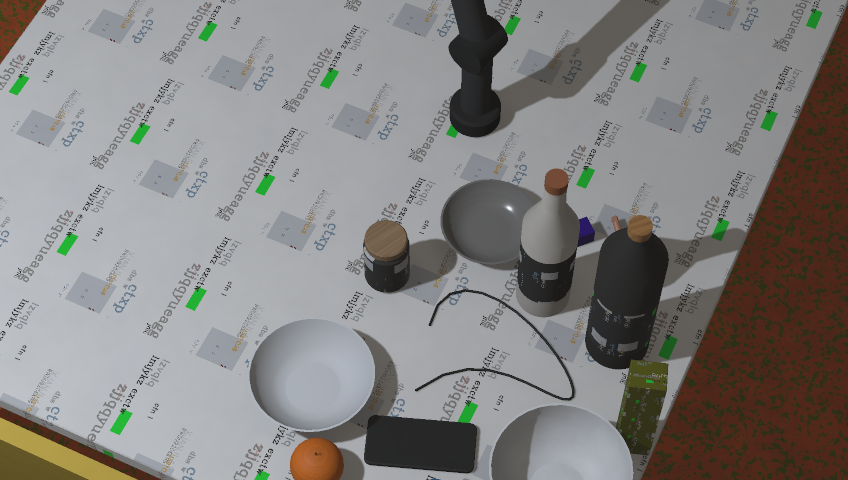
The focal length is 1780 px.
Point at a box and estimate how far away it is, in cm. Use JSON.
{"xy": [642, 404], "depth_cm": 224.2}
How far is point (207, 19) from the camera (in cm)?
274.2
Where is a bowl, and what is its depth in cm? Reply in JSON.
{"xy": [311, 374], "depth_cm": 242.9}
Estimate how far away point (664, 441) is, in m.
3.081
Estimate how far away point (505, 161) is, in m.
2.611
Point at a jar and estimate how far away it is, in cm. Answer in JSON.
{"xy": [386, 256], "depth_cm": 241.1}
